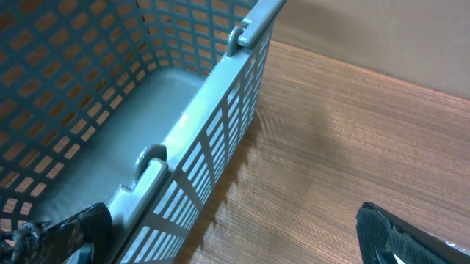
(1) What is the depth value of the basket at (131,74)? Answer in mm.
Solution: 441
(2) Please say whether the basket lies to the right of the robot's hand.
Solution: No.
